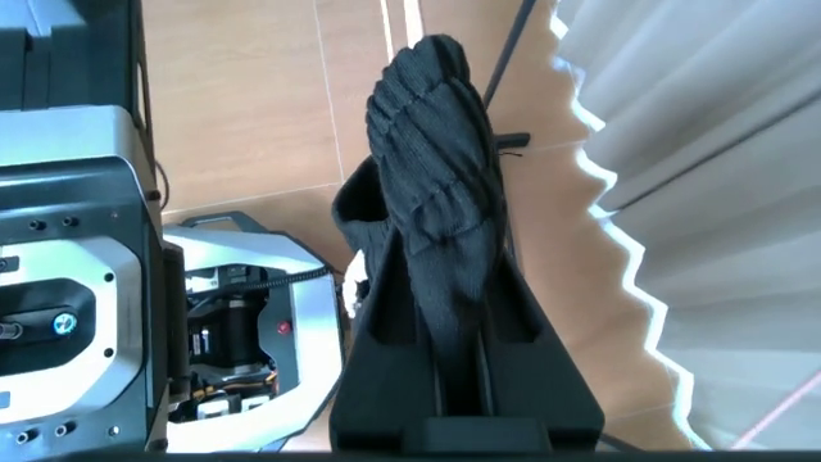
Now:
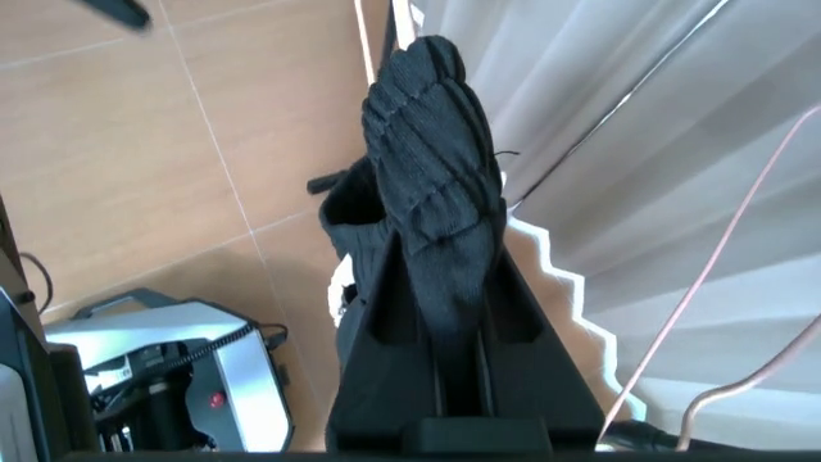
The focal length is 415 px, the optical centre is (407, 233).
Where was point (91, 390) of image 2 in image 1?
[187, 291]
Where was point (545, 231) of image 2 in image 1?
[642, 247]
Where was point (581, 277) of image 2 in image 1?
[665, 306]
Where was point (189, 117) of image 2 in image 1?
[309, 61]
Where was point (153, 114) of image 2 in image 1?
[278, 53]
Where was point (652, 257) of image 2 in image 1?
[763, 303]
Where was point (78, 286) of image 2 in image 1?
[189, 198]
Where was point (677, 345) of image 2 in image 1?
[768, 407]
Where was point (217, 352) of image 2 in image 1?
[292, 285]
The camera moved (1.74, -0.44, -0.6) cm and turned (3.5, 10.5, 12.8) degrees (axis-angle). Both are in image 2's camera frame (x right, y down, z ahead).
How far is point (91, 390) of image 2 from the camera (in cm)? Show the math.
Match in image 1: (187, 291)
Lens distortion: small
Without the rotation = (187, 291) rotated by (-3.5, -10.5, -12.8) degrees = (99, 389)
Disparity in x = 99 − 91 = 8 px, too small to triangulate
Estimated depth ≈ 84.3 cm
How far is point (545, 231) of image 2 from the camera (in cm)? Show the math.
Match in image 1: (642, 247)
Lens distortion: small
Without the rotation = (642, 247) rotated by (-3.5, -10.5, -12.8) degrees = (551, 230)
Disparity in x = 551 − 545 = 6 px, too small to triangulate
Estimated depth ≈ 141.9 cm
